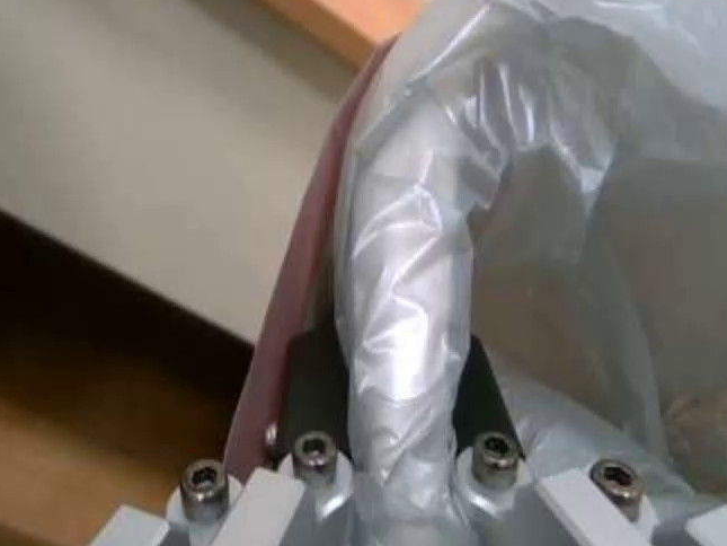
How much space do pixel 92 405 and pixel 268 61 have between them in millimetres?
365

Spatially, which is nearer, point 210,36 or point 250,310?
point 210,36

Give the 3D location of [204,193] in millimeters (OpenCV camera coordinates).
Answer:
(-85, -32, 290)

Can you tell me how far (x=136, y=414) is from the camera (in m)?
0.527

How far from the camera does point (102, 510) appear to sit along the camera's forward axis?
1.472 feet

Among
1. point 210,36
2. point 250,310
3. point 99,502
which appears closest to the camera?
point 210,36

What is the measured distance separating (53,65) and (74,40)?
0.050 ft

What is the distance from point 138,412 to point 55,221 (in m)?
0.281

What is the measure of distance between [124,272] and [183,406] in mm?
292

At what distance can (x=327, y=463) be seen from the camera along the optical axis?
0.096 metres

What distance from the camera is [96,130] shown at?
0.270 metres

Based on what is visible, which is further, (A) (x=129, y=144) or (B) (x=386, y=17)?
(B) (x=386, y=17)

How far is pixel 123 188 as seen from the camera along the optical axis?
28.3 centimetres

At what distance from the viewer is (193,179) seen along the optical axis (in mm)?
285

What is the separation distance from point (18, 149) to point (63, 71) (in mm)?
42

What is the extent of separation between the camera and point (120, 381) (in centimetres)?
54.2

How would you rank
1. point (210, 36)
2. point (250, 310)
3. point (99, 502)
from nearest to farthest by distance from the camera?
point (210, 36)
point (250, 310)
point (99, 502)

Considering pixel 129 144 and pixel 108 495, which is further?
pixel 108 495

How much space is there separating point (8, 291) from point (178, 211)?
0.355 meters

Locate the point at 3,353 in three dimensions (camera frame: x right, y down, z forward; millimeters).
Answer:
(-336, 56, 485)

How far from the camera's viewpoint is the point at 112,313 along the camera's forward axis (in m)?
0.595

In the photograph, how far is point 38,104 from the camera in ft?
0.859

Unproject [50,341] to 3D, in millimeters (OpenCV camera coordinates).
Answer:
(-313, 51, 524)
